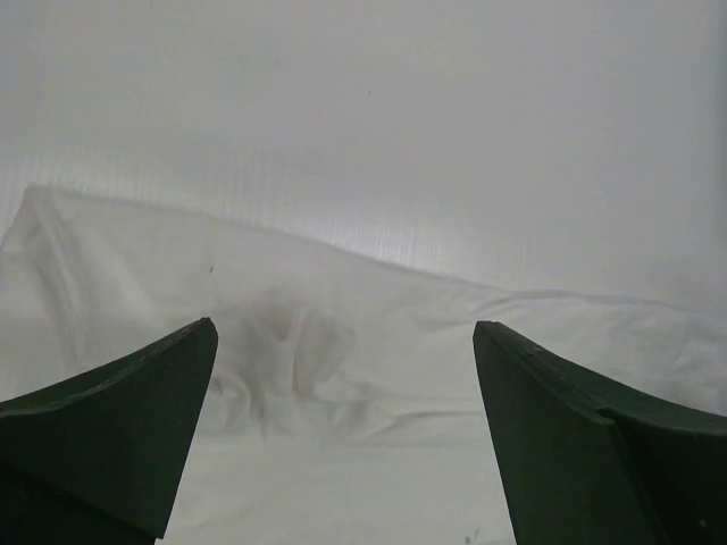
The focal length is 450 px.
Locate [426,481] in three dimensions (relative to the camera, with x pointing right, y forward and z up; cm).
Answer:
(4.7, 34.7, -16.0)

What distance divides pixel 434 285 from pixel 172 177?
20.0 centimetres

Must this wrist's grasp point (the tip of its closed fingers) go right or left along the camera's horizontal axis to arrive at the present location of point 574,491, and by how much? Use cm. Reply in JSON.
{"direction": "right", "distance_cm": 4.5}

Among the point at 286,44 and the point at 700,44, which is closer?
the point at 286,44

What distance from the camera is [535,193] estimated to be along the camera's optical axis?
390 mm

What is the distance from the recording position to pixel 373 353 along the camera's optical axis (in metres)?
0.327

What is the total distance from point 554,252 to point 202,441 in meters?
0.324

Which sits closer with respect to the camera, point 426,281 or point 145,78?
point 145,78

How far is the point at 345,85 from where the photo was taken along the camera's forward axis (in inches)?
12.48

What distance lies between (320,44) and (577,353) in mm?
343

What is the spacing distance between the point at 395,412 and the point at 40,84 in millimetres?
306

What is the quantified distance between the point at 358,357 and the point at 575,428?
24.6cm

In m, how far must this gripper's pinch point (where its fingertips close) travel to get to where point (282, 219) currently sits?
0.168

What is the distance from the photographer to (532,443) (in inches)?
4.00

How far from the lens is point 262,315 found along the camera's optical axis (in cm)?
29.3

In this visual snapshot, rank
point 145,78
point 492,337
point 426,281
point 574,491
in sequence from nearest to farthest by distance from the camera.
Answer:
1. point 574,491
2. point 492,337
3. point 145,78
4. point 426,281

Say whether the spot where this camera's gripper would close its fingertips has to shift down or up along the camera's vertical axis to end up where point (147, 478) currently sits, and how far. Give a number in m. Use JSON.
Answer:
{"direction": "down", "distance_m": 0.027}

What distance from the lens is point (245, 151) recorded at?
289 mm

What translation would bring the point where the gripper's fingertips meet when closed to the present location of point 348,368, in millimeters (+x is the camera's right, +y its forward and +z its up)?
(-7, 170, -46)

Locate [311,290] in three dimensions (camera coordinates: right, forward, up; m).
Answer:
(-0.038, 0.307, -0.008)

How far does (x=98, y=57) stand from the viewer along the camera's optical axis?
0.835 feet

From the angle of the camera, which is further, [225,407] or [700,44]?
[700,44]

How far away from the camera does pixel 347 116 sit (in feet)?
1.042

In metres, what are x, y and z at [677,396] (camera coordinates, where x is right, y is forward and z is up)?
(0.337, 0.476, -0.129)

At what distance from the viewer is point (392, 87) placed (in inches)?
13.08

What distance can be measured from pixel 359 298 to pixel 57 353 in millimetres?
186

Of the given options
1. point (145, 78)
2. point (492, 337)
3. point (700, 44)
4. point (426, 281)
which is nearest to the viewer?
point (492, 337)
